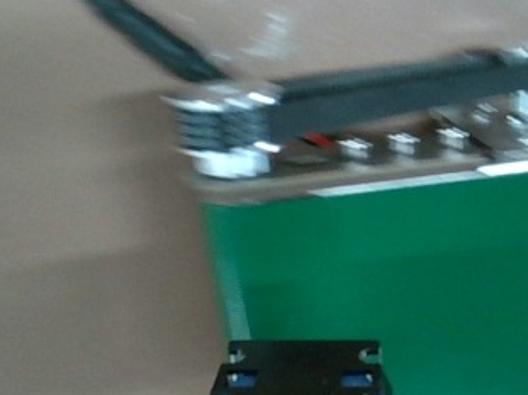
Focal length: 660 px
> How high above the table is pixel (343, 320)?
6.8 cm
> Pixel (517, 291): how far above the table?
6.9 cm
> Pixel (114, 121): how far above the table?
0.0 cm
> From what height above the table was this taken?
23.6 cm
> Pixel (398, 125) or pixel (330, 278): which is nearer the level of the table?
Pixel (398, 125)
